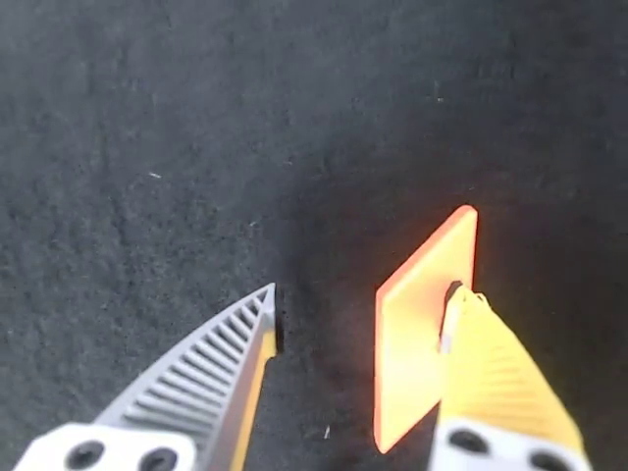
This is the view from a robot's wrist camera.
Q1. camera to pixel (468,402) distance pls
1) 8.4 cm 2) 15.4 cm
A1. 1

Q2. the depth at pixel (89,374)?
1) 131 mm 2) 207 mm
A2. 1

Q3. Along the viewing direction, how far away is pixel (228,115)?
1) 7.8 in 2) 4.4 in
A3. 2

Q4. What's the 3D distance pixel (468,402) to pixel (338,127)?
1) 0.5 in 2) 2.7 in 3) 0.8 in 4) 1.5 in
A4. 2

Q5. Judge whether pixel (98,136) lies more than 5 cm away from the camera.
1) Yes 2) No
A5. 1

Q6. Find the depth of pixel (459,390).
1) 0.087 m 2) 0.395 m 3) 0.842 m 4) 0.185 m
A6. 1

